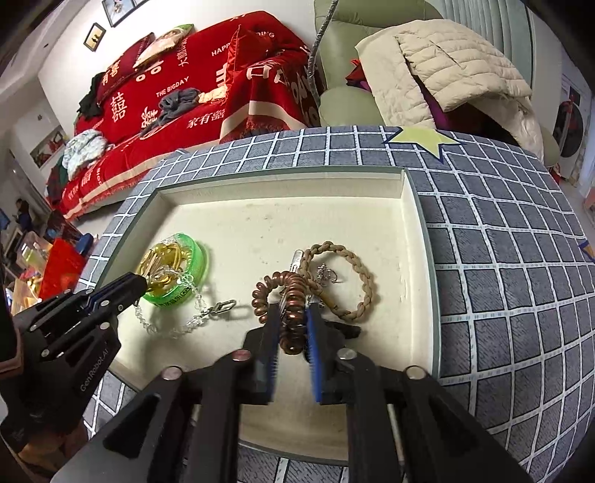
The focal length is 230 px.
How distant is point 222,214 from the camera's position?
23.3 centimetres

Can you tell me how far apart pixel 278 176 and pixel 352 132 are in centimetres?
15.8

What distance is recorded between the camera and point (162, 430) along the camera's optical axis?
3.9 cm

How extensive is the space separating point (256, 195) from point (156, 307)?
0.150m

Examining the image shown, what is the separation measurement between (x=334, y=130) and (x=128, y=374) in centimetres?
38.7

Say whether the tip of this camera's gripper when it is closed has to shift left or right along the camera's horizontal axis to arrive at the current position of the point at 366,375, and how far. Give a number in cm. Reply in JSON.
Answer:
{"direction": "right", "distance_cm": 2.3}

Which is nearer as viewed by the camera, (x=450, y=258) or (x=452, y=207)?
(x=450, y=258)

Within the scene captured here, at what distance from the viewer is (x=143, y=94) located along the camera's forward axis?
3.694 ft

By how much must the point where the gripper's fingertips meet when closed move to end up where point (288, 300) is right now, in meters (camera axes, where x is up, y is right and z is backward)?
(0.010, -0.003, 0.000)

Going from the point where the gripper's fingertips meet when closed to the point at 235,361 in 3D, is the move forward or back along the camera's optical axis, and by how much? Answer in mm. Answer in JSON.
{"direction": "back", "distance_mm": 58}

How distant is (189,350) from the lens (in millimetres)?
152

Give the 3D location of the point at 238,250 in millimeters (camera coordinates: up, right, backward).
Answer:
(3, -46, -198)

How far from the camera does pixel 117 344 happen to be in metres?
0.103

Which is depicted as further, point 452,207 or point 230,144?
point 230,144

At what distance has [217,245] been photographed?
0.680ft

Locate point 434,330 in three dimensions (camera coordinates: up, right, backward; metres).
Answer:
(-0.041, 0.077, -0.100)

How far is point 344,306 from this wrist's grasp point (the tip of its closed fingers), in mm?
41

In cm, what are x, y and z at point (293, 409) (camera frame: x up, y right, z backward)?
(-9.5, 0.1, -11.7)

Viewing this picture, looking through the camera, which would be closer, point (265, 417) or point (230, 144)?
point (265, 417)

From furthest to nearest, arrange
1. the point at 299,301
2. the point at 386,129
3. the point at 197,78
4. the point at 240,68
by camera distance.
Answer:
the point at 197,78, the point at 240,68, the point at 386,129, the point at 299,301

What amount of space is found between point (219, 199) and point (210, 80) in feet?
4.440

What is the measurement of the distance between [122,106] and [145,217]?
193.4 cm

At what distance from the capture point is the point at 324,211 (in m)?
0.204

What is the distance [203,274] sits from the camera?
190mm

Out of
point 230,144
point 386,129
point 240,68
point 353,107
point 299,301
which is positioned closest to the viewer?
point 299,301

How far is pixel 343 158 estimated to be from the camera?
0.252 metres

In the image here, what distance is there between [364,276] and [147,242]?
0.796 feet
